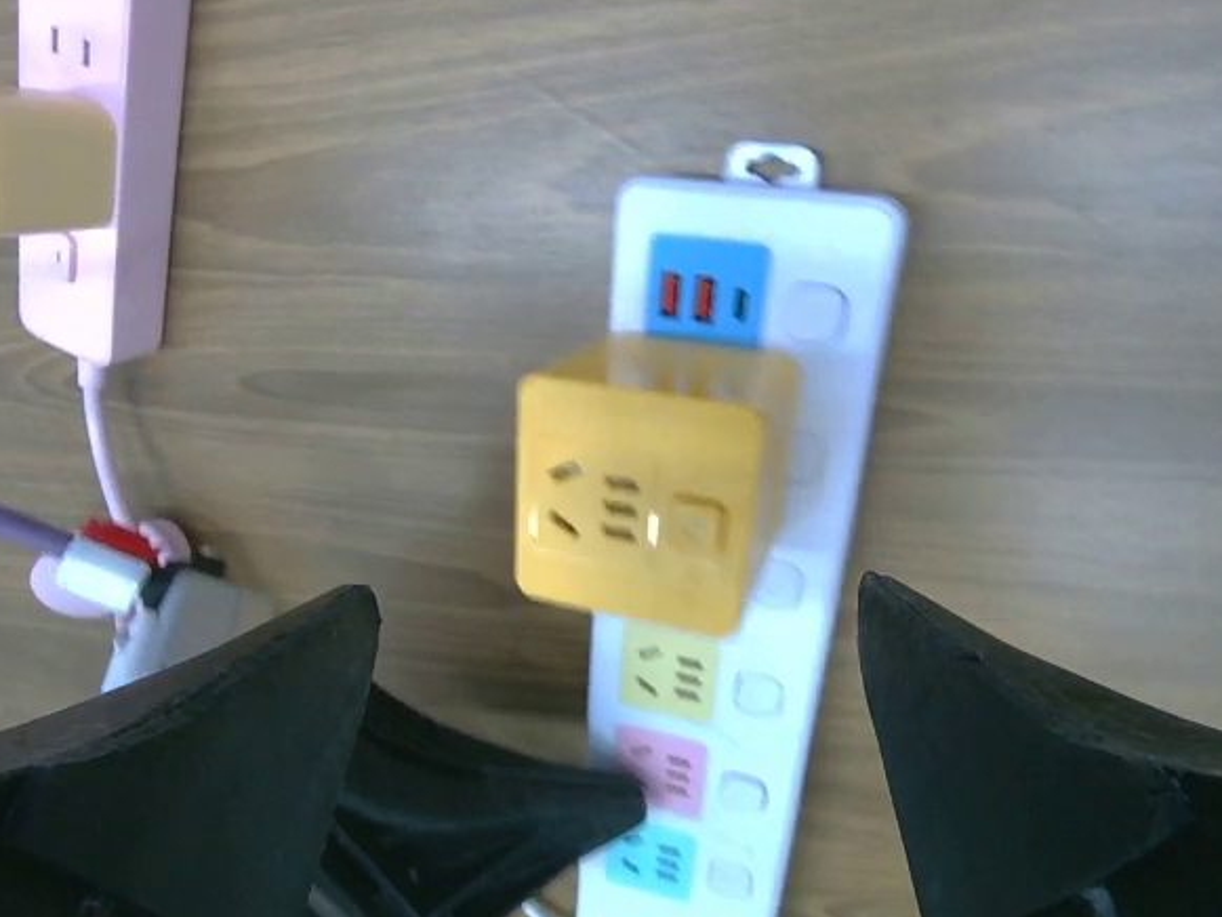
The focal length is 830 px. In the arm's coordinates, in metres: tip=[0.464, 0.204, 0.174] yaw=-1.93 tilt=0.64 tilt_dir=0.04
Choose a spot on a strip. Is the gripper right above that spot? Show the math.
Strip: pixel (846, 432)
Spot straight below the gripper: (674, 522)
Error right in the picture ≈ 0.033 m
Error up in the picture ≈ 0.008 m
Picture right, in the arm's axes = (cos(yaw), sin(yaw)) = (cos(-1.93), sin(-1.93)) = (-0.352, -0.936)
Picture up, in the arm's axes = (-sin(yaw), cos(yaw)) = (0.936, -0.352)
Move = error right × picture right + error up × picture up = 0.033 × (-0.352, -0.936) + 0.008 × (0.936, -0.352) = (-0.004, -0.034) m
New position = tip + move = (0.464, 0.204) + (-0.004, -0.034) = (0.460, 0.170) m
Distance to move = √((-0.004)² + (-0.034)²) = 0.034 m
Lined up (within 0.02 m)? 0.034 ≥ 0.02, so no
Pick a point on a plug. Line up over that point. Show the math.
Plug: pixel (644, 480)
Spot straight below the gripper: (674, 522)
Error right in the picture ≈ -0.007 m
Error up in the picture ≈ 0.009 m
Picture right, in the arm's axes = (cos(yaw), sin(yaw)) = (cos(-1.93), sin(-1.93)) = (-0.352, -0.936)
Picture up, in the arm's axes = (-sin(yaw), cos(yaw)) = (0.936, -0.352)
Move = error right × picture right + error up × picture up = -0.007 × (-0.352, -0.936) + 0.009 × (0.936, -0.352) = (0.011, 0.003) m
New position = tip + move = (0.464, 0.204) + (0.011, 0.003) = (0.475, 0.207) m
Distance to move = √(0.011² + 0.003²) = 0.011 m
Already lined up (within 0.02 m)? 0.011 < 0.02, so yes
